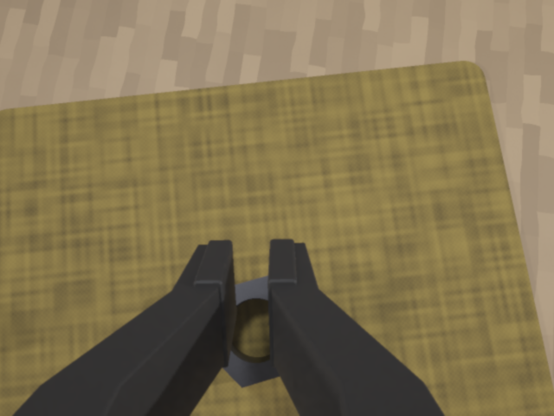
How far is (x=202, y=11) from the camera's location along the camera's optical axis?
0.767 ft

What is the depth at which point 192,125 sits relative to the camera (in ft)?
0.724

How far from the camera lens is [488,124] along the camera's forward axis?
222mm

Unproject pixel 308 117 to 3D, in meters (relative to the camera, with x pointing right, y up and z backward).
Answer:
(0.015, 0.043, -0.222)

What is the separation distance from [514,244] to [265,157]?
0.120m

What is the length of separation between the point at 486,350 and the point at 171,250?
0.144 meters

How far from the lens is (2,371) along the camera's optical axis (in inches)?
7.79

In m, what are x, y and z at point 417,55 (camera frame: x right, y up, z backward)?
(0.069, 0.075, -0.230)

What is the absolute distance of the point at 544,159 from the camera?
220 mm

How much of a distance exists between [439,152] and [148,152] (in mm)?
137

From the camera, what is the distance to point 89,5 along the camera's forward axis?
0.768 feet

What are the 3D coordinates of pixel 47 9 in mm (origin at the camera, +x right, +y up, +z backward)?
(-116, 100, -233)

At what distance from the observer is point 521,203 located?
0.216m

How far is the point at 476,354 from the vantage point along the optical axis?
0.660 ft

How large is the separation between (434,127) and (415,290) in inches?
3.04

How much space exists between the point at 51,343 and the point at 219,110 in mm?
129

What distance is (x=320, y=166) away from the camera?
217 mm
